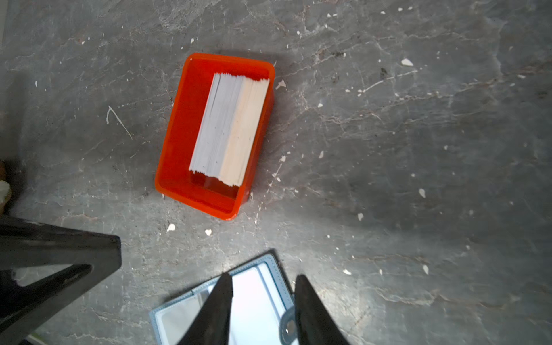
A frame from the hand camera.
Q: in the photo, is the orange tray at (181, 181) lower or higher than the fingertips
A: Higher.
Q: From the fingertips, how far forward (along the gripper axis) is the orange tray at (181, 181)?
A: 0.123 metres.
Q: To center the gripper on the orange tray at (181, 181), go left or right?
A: Left.
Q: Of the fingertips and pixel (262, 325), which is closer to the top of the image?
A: The fingertips.
